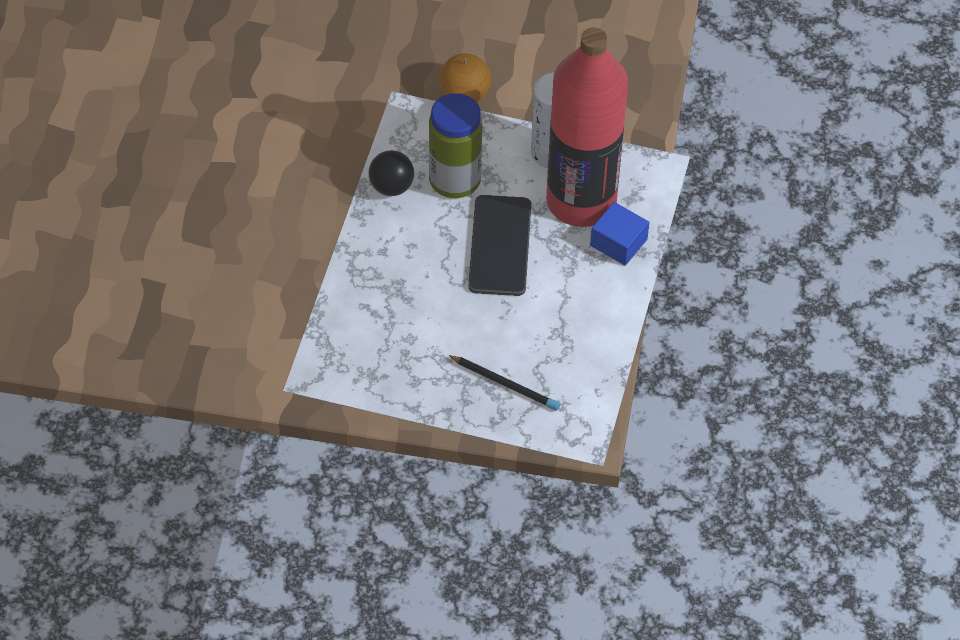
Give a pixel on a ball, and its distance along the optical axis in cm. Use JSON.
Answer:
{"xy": [391, 173], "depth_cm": 339.9}

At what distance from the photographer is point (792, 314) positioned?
4117 mm

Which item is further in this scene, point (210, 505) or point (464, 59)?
point (210, 505)

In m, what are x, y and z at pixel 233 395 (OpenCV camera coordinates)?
(-0.291, 0.089, 3.278)

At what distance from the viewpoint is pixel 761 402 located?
4031 millimetres

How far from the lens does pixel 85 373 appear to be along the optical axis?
329.2cm

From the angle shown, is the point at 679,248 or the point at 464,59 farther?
the point at 679,248

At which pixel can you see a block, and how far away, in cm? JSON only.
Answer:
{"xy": [619, 233], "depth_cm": 336.8}

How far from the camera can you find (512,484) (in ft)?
12.952

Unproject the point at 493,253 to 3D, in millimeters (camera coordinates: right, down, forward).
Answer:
(16, -81, 3387)

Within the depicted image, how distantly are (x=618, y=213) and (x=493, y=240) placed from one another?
0.156 meters

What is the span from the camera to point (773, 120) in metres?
4.319

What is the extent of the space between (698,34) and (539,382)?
4.155 feet

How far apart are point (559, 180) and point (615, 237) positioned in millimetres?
97

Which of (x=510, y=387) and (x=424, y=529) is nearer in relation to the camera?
(x=510, y=387)

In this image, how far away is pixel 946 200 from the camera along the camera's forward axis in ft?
13.904

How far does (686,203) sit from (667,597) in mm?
678

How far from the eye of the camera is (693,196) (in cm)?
423.5

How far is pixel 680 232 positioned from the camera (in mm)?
4197
